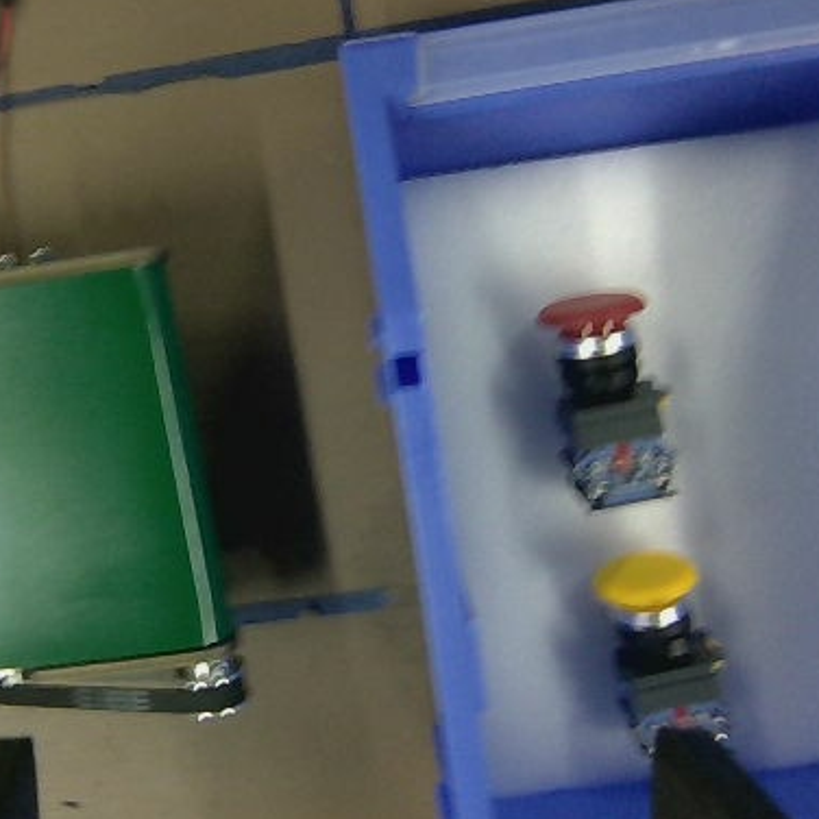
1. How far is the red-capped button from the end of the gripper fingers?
I estimate 249 millimetres.
